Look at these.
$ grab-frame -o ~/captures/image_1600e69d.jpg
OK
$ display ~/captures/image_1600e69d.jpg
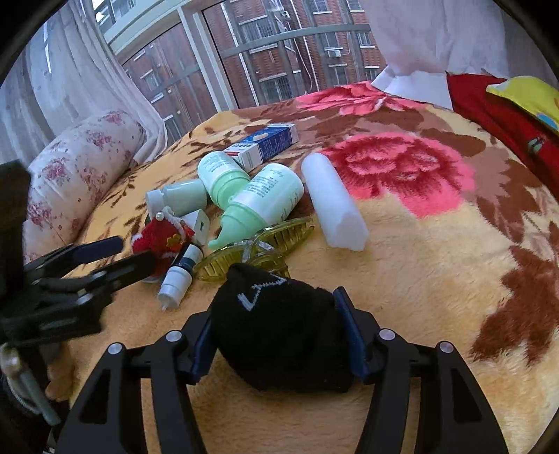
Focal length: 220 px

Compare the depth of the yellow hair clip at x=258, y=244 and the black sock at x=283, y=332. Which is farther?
the yellow hair clip
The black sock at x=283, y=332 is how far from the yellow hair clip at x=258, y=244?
around 2.9 inches
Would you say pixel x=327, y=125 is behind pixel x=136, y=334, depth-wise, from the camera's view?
yes
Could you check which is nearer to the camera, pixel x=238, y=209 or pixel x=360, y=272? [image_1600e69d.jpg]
pixel x=360, y=272
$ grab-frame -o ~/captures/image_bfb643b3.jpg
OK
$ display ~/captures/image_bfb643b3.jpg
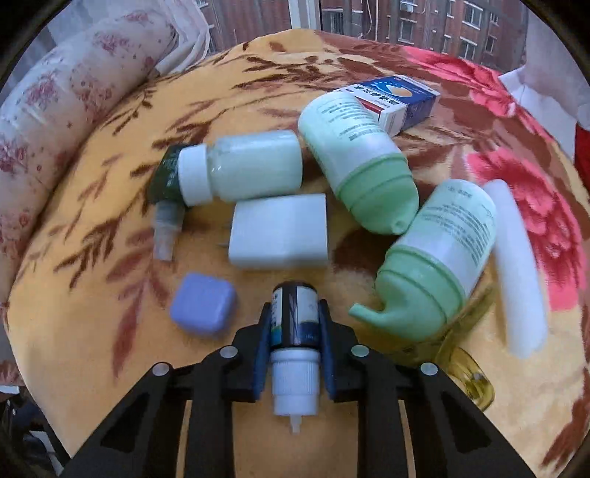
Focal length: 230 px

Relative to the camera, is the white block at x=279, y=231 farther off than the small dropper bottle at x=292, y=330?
yes
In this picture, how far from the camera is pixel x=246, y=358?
around 3.0 inches
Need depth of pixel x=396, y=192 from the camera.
around 4.0 inches
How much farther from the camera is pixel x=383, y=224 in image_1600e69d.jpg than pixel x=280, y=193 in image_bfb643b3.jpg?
1.4 inches
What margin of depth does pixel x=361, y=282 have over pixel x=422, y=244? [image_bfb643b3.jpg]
around 1.3 inches
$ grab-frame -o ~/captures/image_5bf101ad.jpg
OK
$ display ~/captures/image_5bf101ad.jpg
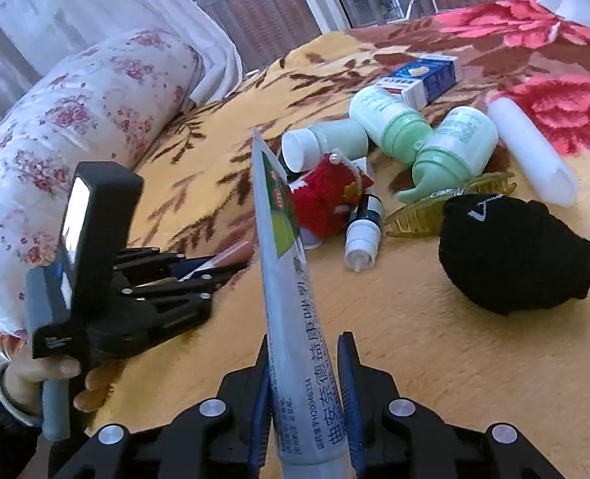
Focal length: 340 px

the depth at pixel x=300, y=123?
around 15.5 inches
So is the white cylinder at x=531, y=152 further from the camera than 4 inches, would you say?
yes
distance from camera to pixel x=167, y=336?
around 7.5 inches
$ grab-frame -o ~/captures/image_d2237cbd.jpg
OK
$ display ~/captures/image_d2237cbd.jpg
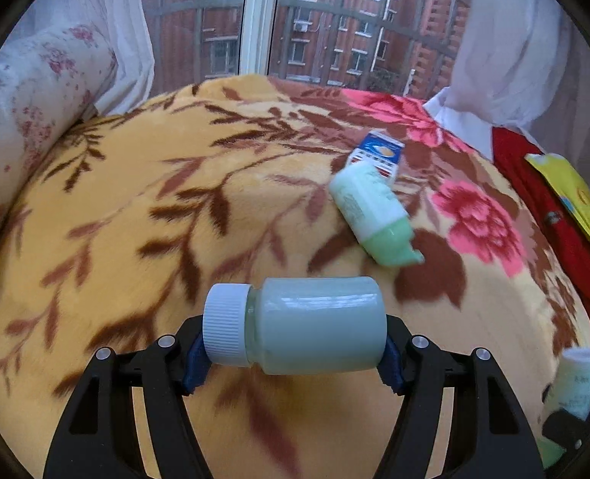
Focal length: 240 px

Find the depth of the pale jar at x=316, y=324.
around 3.1 inches
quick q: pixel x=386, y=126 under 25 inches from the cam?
yes
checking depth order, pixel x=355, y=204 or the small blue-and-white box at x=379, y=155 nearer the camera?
pixel x=355, y=204
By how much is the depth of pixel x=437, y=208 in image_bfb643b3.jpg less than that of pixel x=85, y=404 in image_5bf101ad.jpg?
3.7 inches
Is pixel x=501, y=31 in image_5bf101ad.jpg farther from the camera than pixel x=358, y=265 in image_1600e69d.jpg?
yes
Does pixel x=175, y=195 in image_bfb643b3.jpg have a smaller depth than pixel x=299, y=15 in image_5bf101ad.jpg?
yes
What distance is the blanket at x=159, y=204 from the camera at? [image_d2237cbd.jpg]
around 7.2 inches
